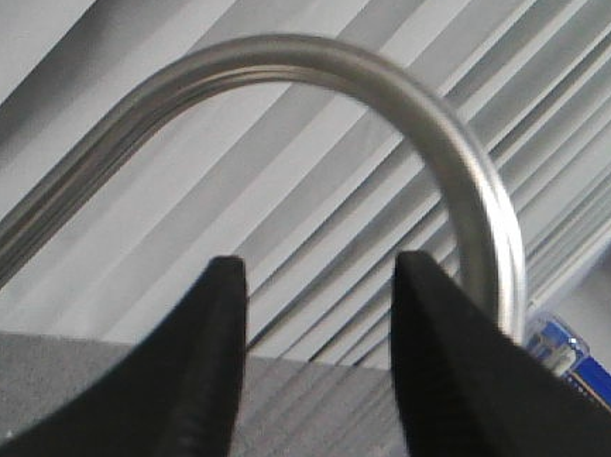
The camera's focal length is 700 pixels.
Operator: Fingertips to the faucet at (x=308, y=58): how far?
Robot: 18.1 centimeters
